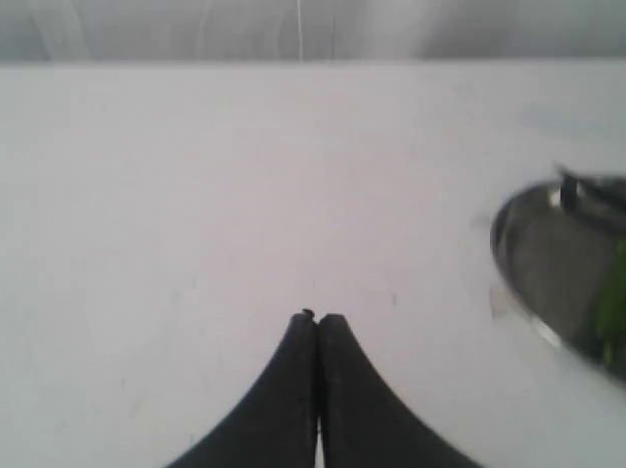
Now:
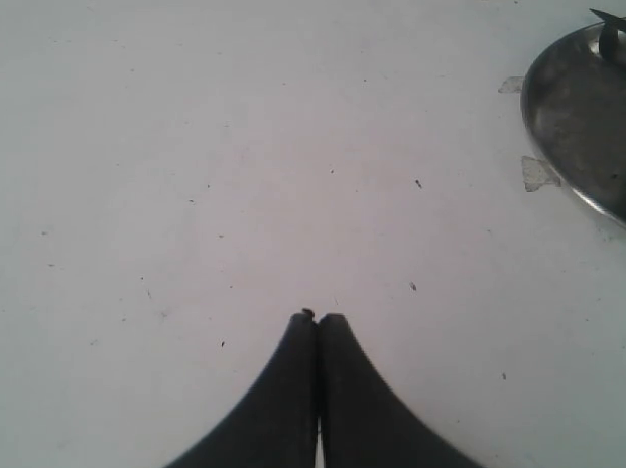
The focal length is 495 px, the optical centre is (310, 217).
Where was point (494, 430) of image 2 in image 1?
out of view
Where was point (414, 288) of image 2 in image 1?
hidden
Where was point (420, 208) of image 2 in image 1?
[396, 324]
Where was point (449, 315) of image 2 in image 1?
hidden
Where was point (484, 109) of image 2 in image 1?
[458, 240]
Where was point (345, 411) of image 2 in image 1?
on the gripper
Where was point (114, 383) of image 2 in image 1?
out of view
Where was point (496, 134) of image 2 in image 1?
[467, 263]
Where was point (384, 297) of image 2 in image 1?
hidden
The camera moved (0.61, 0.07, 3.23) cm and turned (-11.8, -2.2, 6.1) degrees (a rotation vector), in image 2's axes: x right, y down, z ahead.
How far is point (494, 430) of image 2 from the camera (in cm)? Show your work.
In image 1: out of view, so can't triangulate
Depth ≈ 22.9 cm
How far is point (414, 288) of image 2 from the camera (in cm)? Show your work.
In image 1: hidden, so can't triangulate
Depth ≈ 27.4 cm
